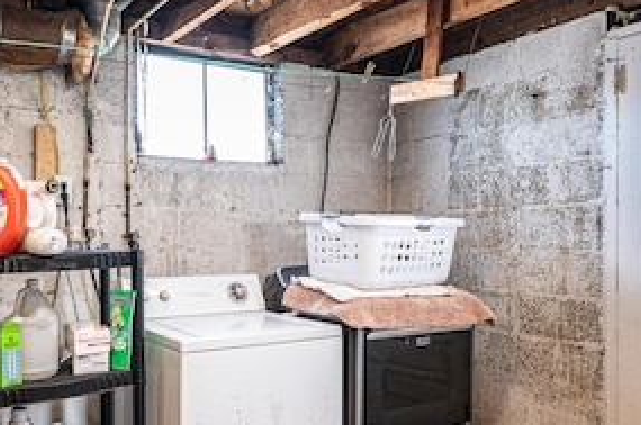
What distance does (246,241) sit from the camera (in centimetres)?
306

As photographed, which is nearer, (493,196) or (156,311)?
(156,311)

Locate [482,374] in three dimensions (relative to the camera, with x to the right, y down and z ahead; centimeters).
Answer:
(80, 86, 324)

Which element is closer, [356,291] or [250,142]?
[356,291]

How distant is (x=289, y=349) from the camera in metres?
2.24

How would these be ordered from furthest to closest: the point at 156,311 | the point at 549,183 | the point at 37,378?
1. the point at 549,183
2. the point at 156,311
3. the point at 37,378

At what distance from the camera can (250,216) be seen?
309 centimetres

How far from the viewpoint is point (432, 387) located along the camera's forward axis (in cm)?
270

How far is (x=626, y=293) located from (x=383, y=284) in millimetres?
1022

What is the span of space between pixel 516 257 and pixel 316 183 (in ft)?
3.57

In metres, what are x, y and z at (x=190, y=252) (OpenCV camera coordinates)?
(-0.67, 0.21, 2.83)

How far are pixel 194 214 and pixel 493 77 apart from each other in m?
1.69

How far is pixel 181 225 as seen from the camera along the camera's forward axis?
281 centimetres

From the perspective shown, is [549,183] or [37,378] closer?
[37,378]

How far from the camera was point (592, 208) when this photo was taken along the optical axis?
9.46ft

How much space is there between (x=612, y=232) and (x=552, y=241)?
27 cm

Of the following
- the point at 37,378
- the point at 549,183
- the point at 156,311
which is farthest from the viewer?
the point at 549,183

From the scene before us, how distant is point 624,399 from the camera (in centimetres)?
275

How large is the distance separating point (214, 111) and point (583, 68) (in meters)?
1.72

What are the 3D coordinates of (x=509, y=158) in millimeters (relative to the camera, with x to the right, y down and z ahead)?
(896, -258, 3180)

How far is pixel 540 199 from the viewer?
3.06m

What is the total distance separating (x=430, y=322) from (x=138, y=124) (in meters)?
1.59

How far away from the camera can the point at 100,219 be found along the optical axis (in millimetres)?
2534
